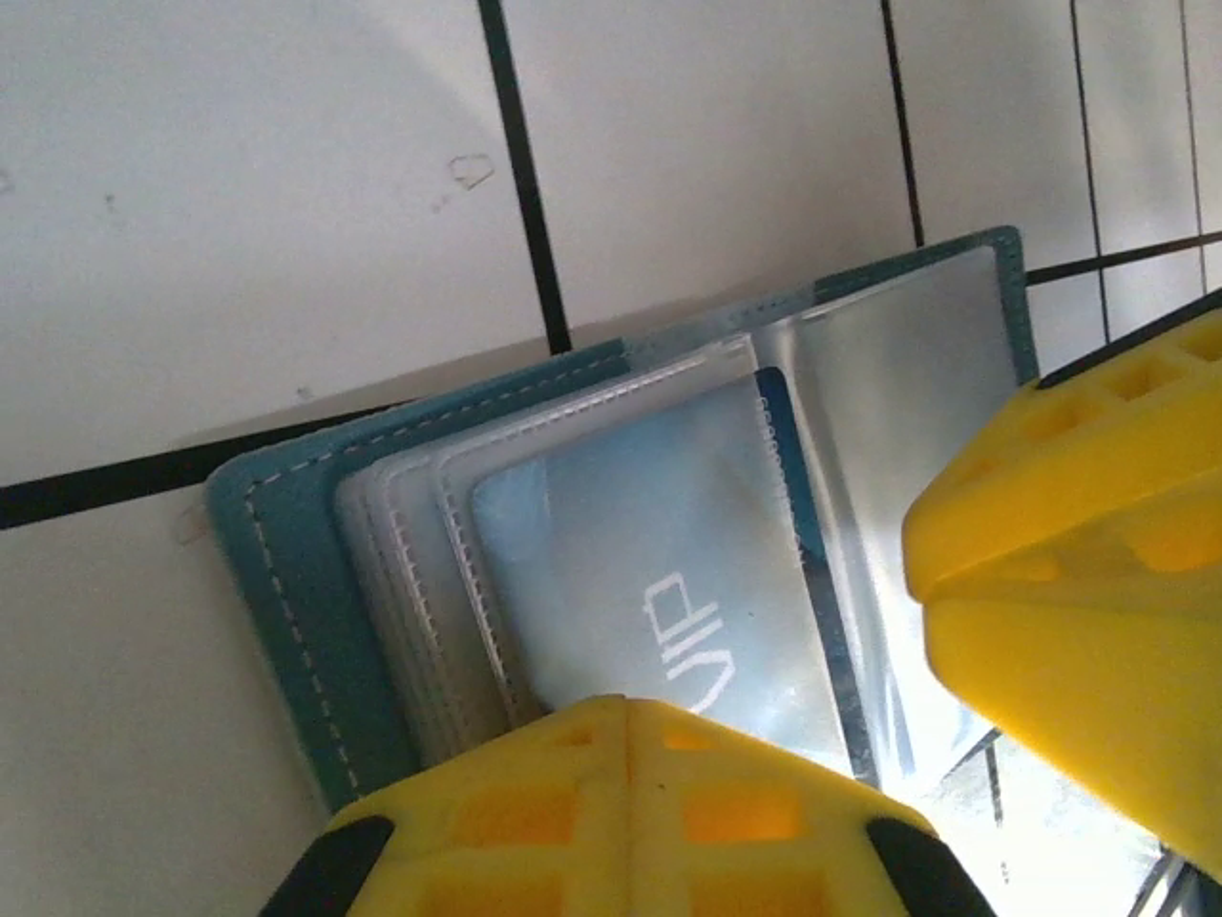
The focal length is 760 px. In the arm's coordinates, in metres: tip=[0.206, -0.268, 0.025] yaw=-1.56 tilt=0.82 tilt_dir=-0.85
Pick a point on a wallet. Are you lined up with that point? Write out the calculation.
Wallet: pixel (659, 514)
Spot straight below the gripper: (547, 709)
Offset right in the image ≈ 0.010 m
Offset up in the image ≈ 0.028 m
Image right, in the arm's axes = (cos(yaw), sin(yaw)) = (cos(-1.56), sin(-1.56)) = (0.011, -1.000)
Image up, in the arm's axes = (-sin(yaw), cos(yaw)) = (1.000, 0.011)
Move = offset right · image right + offset up · image up = 0.010 · (0.011, -1.000) + 0.028 · (1.000, 0.011) = (0.028, -0.010) m
Target = tip + move = (0.206, -0.268) + (0.028, -0.010) = (0.234, -0.278) m
Length of the move = √(0.028² + (-0.010)²) = 0.030 m
Lined up (within 0.02 m)? 0.030 ≥ 0.02, so no
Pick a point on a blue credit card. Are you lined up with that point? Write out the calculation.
Blue credit card: pixel (646, 558)
Spot straight below the gripper: (547, 709)
Offset right in the image ≈ 0.008 m
Offset up in the image ≈ 0.022 m
Image right, in the arm's axes = (cos(yaw), sin(yaw)) = (cos(-1.56), sin(-1.56)) = (0.011, -1.000)
Image up, in the arm's axes = (-sin(yaw), cos(yaw)) = (1.000, 0.011)
Move = offset right · image right + offset up · image up = 0.008 · (0.011, -1.000) + 0.022 · (1.000, 0.011) = (0.022, -0.008) m
Target = tip + move = (0.206, -0.268) + (0.022, -0.008) = (0.228, -0.276) m
Length of the move = √(0.022² + (-0.008)²) = 0.023 m
Lined up (within 0.02 m)? 0.023 ≥ 0.02, so no
